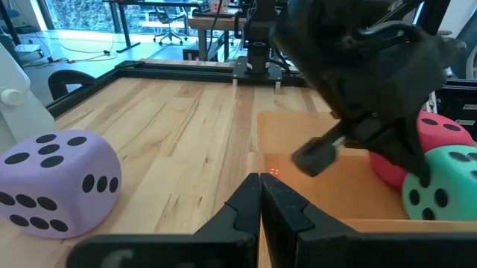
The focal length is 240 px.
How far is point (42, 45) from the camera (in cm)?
382.9
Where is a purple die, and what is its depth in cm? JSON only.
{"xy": [60, 167], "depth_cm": 20.4}
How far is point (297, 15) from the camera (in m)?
0.184
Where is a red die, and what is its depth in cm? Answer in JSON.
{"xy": [441, 132], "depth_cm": 26.3}
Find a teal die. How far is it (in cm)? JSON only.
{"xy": [443, 202], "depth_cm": 22.0}
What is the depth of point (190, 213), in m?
0.267
